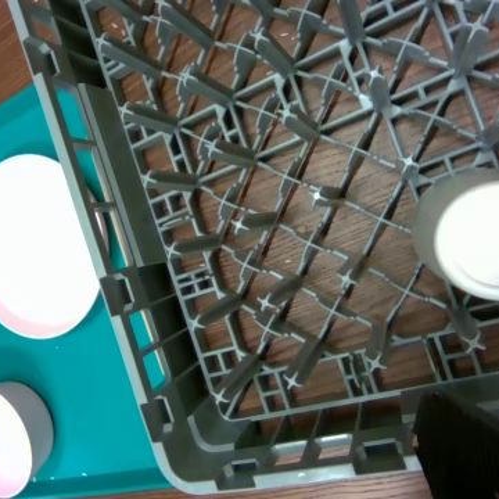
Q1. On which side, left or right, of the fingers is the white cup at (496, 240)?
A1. right

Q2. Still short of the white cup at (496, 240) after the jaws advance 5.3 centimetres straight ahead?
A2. yes

